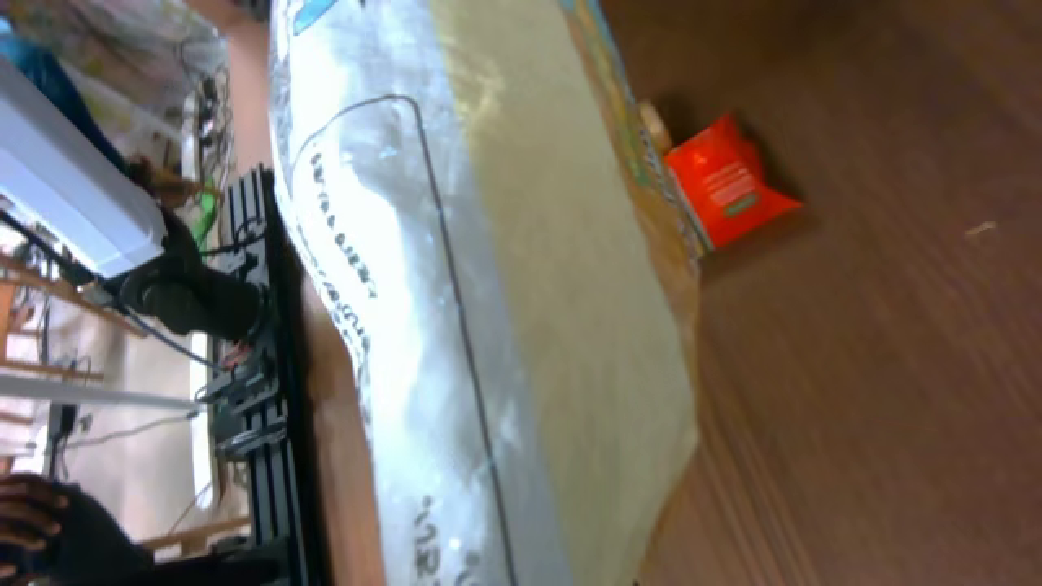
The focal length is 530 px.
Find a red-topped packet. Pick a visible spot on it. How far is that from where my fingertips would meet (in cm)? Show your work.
Where the fingertips would meet: at (515, 485), depth ≈ 9.5 cm
Red-topped packet: at (713, 163), depth ≈ 36.1 cm
Ahead = object depth − fingertip depth = 36.1 − 9.5 = 26.6 cm
Right of the fingertips ≈ 13.6 cm
Down from the fingertips ≈ -12.2 cm
Total distance = √(ahead² + right² + down²) = √(26.6² + 13.6² + (-12.2)²) = 32.3 cm
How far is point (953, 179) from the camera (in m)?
0.334
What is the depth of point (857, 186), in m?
0.358
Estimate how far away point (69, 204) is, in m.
0.353
